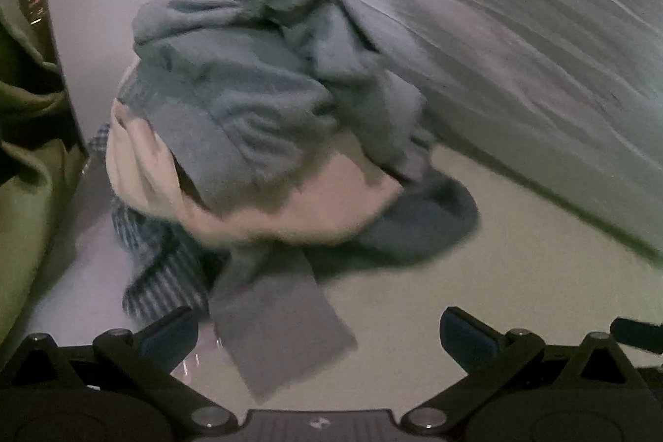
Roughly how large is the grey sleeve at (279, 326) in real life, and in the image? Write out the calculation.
Actual size ≈ 11.3 cm
Opposite edges: (235, 250), (308, 374)
Apparent size = √((308 - 235)² + (374 - 250)²) = 144 px
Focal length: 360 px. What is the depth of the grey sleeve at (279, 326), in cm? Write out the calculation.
Distance from the camera = focal length · actual size / apparent size = 360 · 11.3 / 144 = 28.3 cm
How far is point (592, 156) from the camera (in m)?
0.38
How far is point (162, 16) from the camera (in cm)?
21.9
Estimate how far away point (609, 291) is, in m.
0.34
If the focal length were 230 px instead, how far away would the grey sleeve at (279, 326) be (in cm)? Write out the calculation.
Distance from the camera = focal length · actual size / apparent size = 230 · 11.3 / 144 = 18.0 cm
